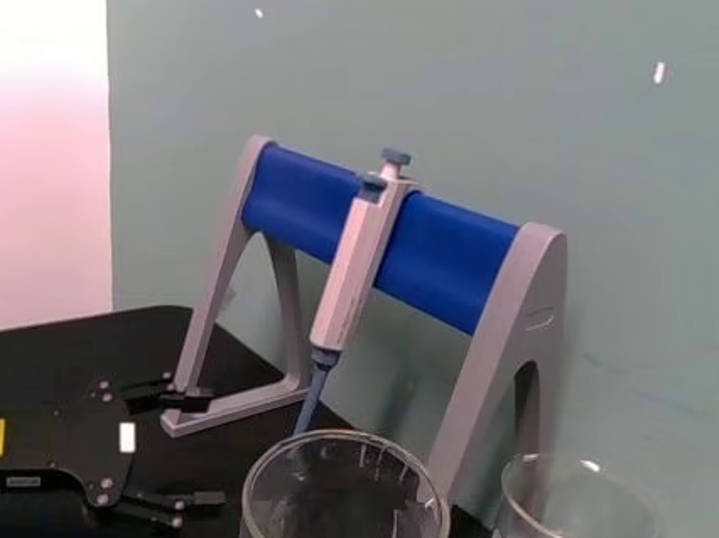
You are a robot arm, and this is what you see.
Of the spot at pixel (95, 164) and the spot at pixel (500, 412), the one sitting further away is the spot at pixel (95, 164).
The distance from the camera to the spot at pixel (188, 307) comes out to 86.1 cm.
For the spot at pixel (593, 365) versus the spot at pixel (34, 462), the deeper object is the spot at pixel (593, 365).
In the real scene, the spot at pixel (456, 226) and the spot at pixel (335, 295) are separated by 8.9 cm, point to point.
